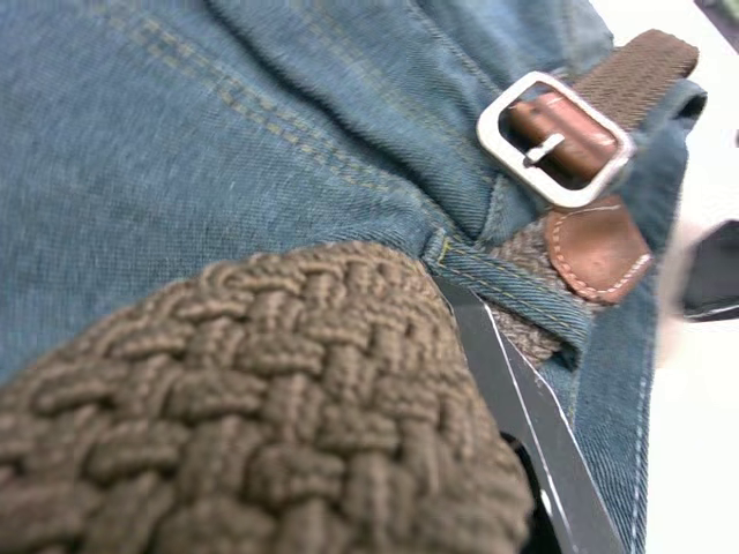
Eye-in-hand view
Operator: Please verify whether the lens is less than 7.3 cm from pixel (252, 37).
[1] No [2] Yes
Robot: [1] No
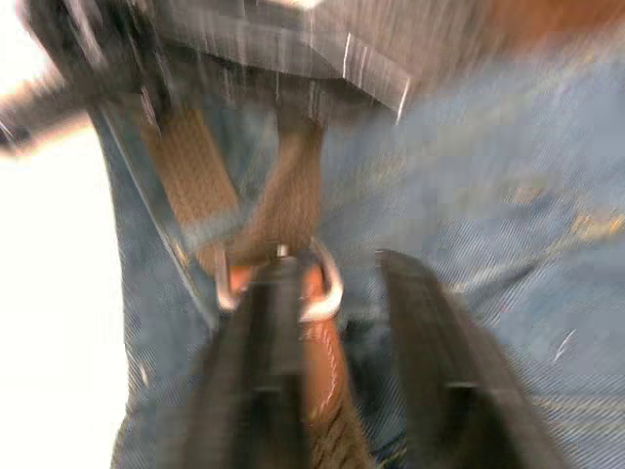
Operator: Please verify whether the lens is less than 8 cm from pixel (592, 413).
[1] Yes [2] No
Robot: [2] No
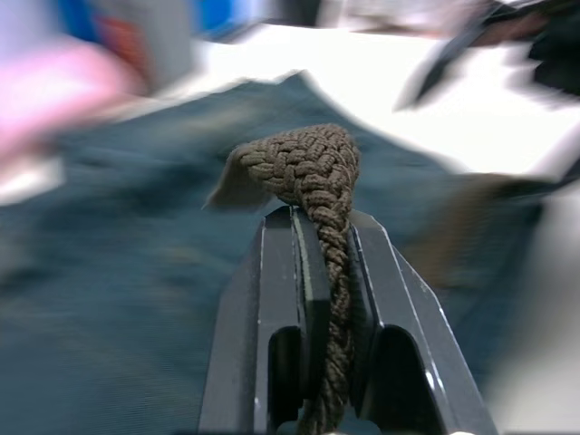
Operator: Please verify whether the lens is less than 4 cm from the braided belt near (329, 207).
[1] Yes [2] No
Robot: [2] No
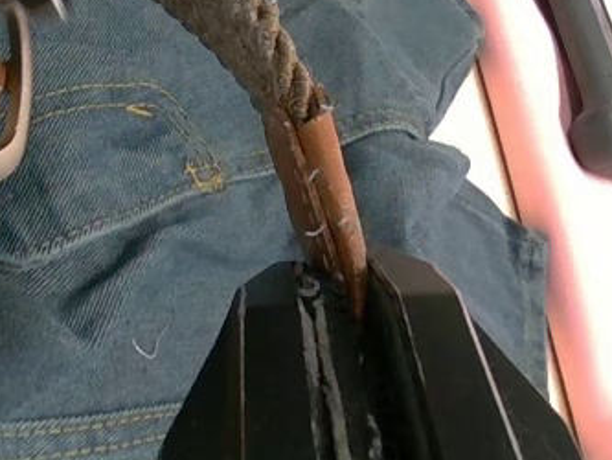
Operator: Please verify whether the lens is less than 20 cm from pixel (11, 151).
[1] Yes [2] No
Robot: [1] Yes
